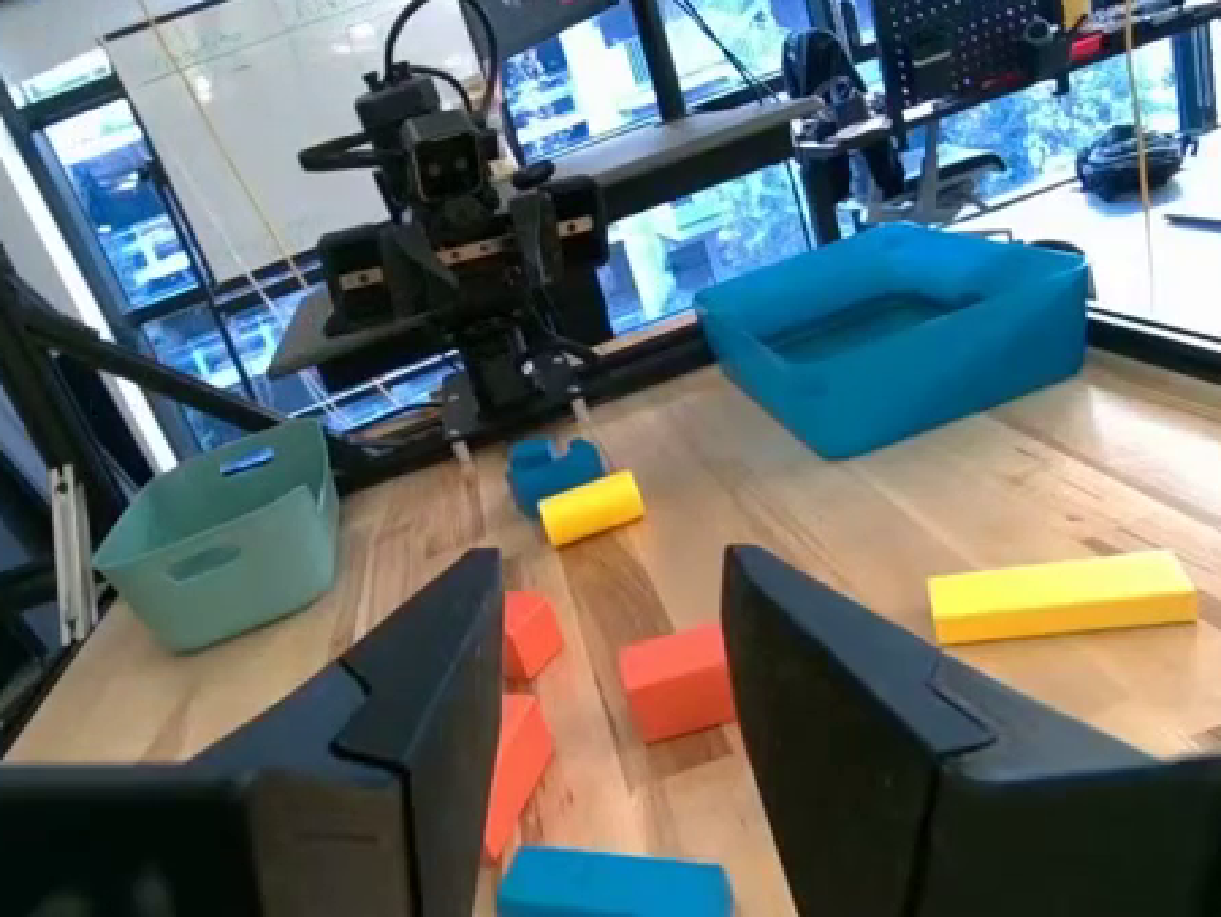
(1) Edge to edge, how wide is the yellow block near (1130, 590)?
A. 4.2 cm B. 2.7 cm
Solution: B. 2.7 cm
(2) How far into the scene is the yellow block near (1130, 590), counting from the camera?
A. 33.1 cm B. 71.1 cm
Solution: A. 33.1 cm
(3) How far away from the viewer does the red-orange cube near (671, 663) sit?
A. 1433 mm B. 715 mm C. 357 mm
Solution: C. 357 mm
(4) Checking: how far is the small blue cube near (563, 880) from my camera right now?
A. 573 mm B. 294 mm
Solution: B. 294 mm
